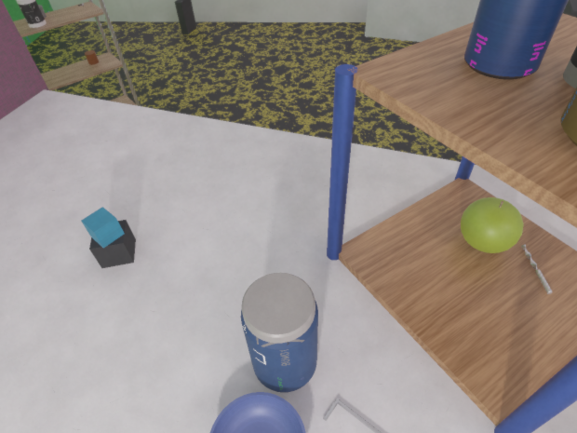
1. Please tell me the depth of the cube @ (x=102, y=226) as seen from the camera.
54.5 centimetres
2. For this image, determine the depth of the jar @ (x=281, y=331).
36.7 centimetres
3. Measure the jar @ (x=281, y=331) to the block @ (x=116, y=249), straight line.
32.2 centimetres
